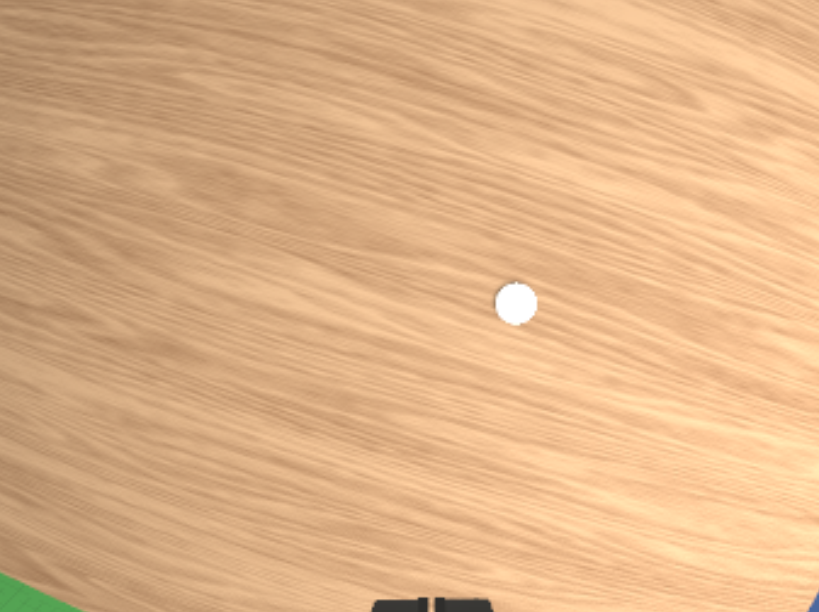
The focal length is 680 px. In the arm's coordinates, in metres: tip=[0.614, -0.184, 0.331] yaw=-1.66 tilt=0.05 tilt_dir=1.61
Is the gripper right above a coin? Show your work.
Coin: pixel (516, 302)
Where the gripper would land: (451, 304)
Gap right in the image ≈ 0.038 m
Gap up in the image ≈ 0.001 m
Image right, in the arm's axes = (cos(yaw), sin(yaw)) = (cos(-1.66), sin(-1.66)) = (-0.089, -0.996)
Image up, in the arm's axes = (-sin(yaw), cos(yaw)) = (0.996, -0.089)
Move = gap right × image right + gap up × image up = 0.038 × (-0.089, -0.996) + 0.001 × (0.996, -0.089) = (-0.002, -0.038) m
Target = tip + move = (0.614, -0.184) + (-0.002, -0.038) = (0.612, -0.222) m
Length of the move = √((-0.002)² + (-0.038)²) = 0.038 m
Lined up (within 0.02 m)? 0.038 ≥ 0.02, so no
